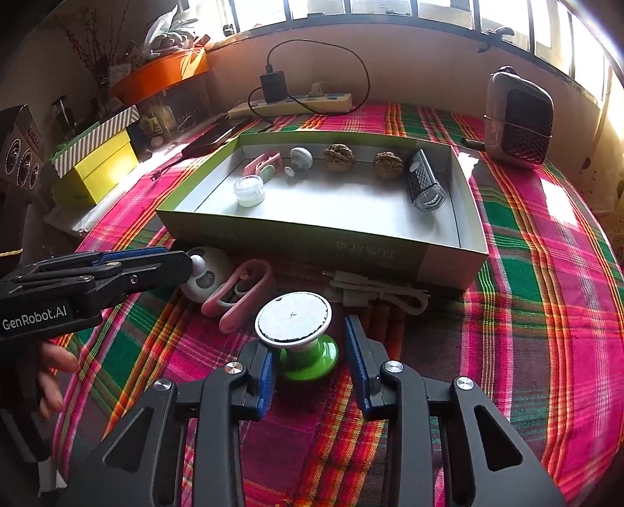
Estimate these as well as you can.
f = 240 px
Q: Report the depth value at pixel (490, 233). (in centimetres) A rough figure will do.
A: 16 centimetres, roughly.
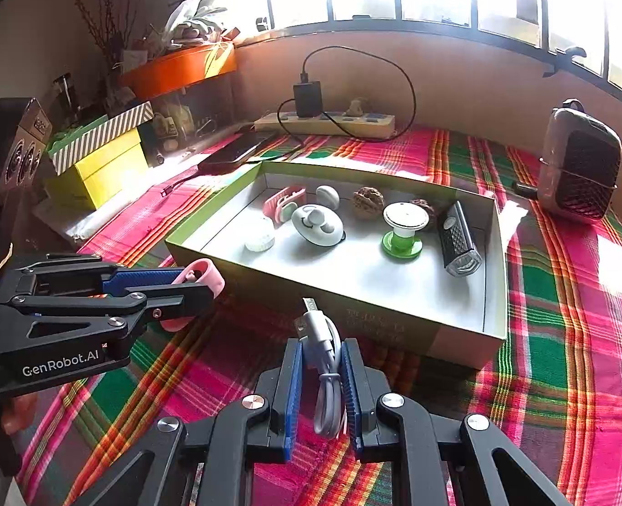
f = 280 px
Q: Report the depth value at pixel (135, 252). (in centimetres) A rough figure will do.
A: 26 centimetres, roughly.
